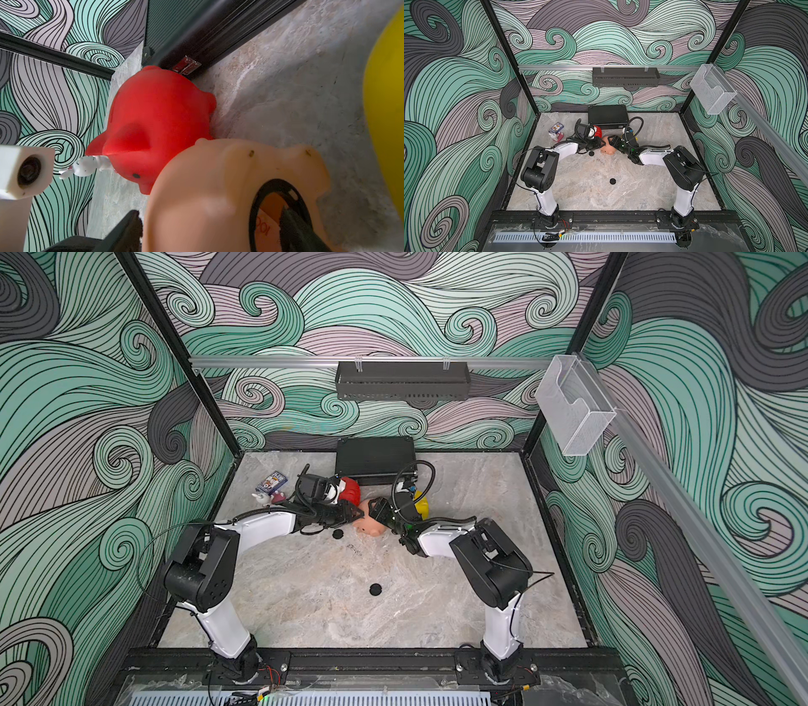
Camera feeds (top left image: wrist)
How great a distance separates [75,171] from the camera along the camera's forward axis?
378 mm

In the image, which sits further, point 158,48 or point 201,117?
point 158,48

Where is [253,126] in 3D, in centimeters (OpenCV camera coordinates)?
(4.9, 0.0, 18.5)

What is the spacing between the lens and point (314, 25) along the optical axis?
154mm

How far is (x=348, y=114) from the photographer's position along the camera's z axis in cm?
13.0

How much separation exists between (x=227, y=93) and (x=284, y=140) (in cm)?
8.1

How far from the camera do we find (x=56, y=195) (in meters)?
0.56

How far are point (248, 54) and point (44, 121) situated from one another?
2.027ft

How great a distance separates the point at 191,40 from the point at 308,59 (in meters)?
0.11

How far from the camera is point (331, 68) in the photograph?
0.14m

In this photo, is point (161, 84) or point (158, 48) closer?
point (161, 84)

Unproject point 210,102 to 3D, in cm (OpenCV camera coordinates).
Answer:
(1.0, -2.5, 21.7)

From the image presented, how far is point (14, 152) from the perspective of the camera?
0.13 metres

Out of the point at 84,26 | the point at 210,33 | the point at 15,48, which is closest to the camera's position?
the point at 210,33

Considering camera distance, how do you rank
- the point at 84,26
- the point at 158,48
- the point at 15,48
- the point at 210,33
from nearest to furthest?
the point at 210,33 < the point at 158,48 < the point at 84,26 < the point at 15,48

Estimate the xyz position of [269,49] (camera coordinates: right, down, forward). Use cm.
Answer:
(6.5, -6.9, 18.4)

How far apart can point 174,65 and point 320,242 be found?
0.675 ft

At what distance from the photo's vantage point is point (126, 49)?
578 mm

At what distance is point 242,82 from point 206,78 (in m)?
0.06

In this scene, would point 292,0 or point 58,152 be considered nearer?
point 292,0

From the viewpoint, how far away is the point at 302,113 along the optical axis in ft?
0.50

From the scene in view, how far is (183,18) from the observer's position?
0.20 meters

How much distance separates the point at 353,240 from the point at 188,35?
194mm
